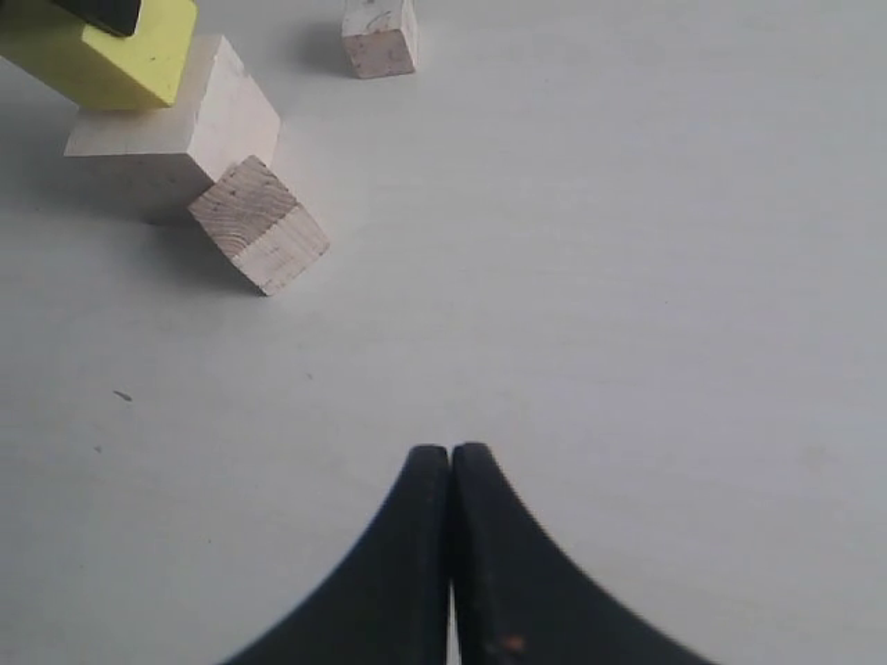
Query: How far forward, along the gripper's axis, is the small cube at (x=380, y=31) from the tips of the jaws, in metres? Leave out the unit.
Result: 0.350
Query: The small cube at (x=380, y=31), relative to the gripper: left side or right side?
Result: left
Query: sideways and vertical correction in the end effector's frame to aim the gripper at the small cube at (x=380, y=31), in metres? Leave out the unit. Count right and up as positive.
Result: [-0.035, 0.085]
